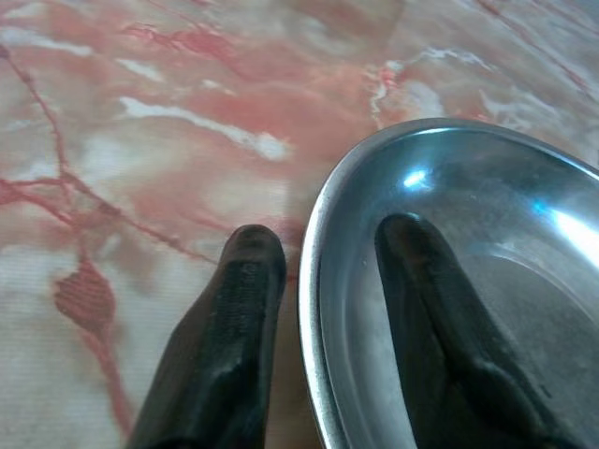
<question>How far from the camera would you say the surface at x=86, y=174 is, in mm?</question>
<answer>The surface at x=86, y=174 sits about 135 mm away.</answer>
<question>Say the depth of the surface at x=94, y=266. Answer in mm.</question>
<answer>Approximately 117 mm.</answer>
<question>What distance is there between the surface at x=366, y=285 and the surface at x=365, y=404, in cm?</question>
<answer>About 4.3 cm apart.</answer>
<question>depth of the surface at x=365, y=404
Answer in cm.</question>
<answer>The surface at x=365, y=404 sits about 11.1 cm away.</answer>
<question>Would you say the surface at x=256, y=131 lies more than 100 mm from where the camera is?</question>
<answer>yes</answer>
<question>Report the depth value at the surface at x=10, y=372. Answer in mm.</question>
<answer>Roughly 95 mm.</answer>
